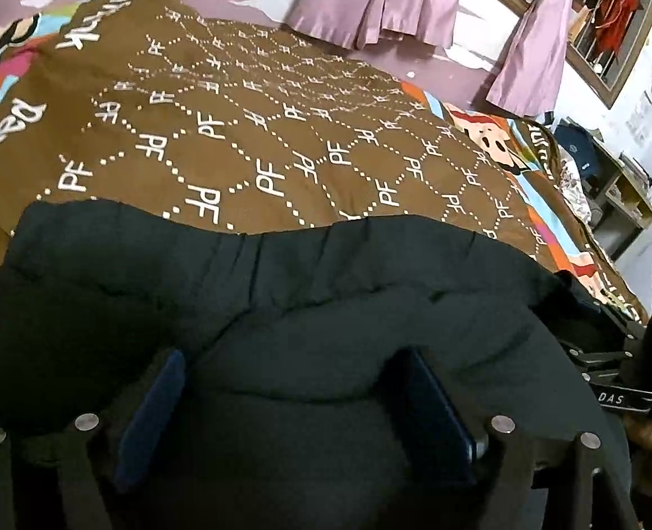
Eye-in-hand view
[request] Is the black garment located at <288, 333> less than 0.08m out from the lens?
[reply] No
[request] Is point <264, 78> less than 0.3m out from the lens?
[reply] No
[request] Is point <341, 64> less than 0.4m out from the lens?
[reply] No
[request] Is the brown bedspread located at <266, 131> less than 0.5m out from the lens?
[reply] Yes
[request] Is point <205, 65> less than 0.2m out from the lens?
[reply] No
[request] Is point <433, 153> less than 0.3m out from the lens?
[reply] No
